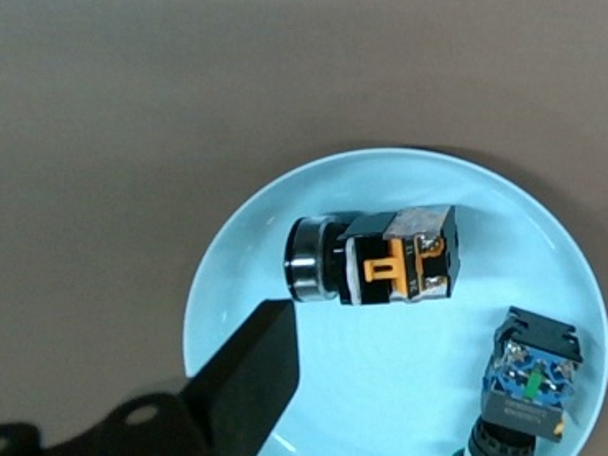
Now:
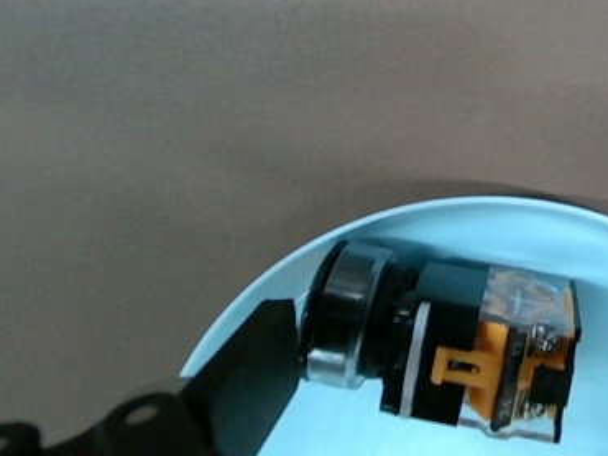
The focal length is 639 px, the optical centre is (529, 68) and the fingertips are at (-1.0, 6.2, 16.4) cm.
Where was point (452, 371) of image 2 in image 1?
[377, 272]
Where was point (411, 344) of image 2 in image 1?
[347, 262]
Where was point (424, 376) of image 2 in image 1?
[362, 279]
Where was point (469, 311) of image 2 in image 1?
[377, 236]
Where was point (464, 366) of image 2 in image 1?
[383, 268]
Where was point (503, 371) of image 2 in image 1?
[405, 264]
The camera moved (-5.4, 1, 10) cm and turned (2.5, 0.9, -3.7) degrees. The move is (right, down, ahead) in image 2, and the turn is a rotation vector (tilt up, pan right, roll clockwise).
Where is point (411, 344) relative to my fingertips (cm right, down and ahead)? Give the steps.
Match in image 1: (347, 262)
Lens distortion: small
Corrected for the turn = (347, 262) rotated by (-2.5, -0.9, 3.7) degrees = (320, 281)
Shift in x = 320 - 411 = -91 px
Pixels from centre = 320 - 529 = -209 px
Depth = (focal length × move right - pixels from centre × move ahead) / shift = (639 × (-5.4) - (-209) × 10) / (-91) = (-3450.6 - (-2090)) / (-91) = -1360.6 / (-91) = 15.0 cm
Right of the camera = (x - centre x) × depth / focal length = (411 - 529) × 15.0 / 639 = -2.8 cm
Down from the camera = (y - centre y) × depth / focal length = (344 - 68) × 15.0 / 639 = 6.5 cm
From the fingertips = (right, down, depth) - fingertips = (-2.8, 6.5, 15.0) - (-1.0, 6.2, 16.4) = (-1.8, 0.3, -1.4) cm
If I closed now, would that point be between the fingertips? yes
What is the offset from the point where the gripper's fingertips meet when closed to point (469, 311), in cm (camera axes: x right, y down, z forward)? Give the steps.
Match in image 1: (377, 236)
Lens distortion: small
Corrected for the turn = (377, 236) rotated by (-2.5, -0.9, 3.7) degrees = (353, 256)
Shift in x = 353 - 469 = -116 px
Pixels from centre = 353 - 529 = -176 px
Depth = (focal length × move right - pixels from centre × move ahead) / shift = (639 × (-5.4) - (-176) × 10) / (-116) = (-3450.6 - (-1760)) / (-116) = -1690.6 / (-116) = 14.6 cm
Right of the camera = (x - centre x) × depth / focal length = (469 - 529) × 14.6 / 639 = -1.4 cm
Down from the camera = (y - centre y) × depth / focal length = (311 - 68) × 14.6 / 639 = 5.6 cm
From the fingertips = (right, down, depth) - fingertips = (-1.4, 5.6, 14.6) - (-1.0, 6.2, 16.4) = (-0.4, -0.6, -1.8) cm
If I closed now, would that point be between the fingertips? yes
